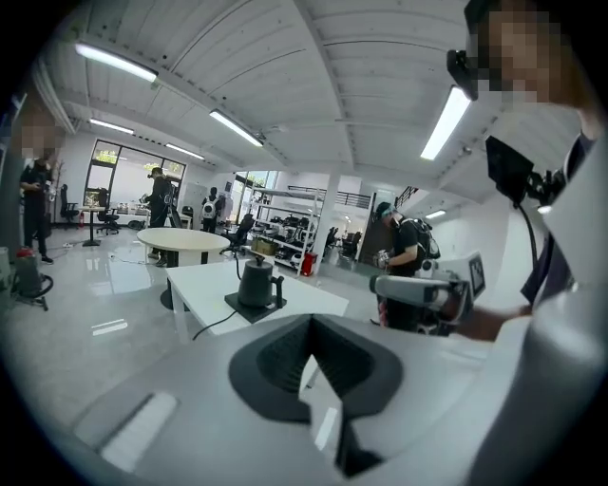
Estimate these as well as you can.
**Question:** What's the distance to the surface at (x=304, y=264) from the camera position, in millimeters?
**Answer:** Somewhere near 3148 millimeters.

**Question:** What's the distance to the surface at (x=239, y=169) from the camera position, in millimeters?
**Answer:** Somewhere near 4390 millimeters.

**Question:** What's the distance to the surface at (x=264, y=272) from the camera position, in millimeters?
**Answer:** Somewhere near 473 millimeters.

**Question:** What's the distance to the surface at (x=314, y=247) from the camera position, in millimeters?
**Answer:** Somewhere near 3411 millimeters.

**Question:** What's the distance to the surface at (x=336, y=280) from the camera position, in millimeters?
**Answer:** Somewhere near 3377 millimeters.

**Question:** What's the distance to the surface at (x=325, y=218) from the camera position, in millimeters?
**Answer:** Somewhere near 3330 millimeters.

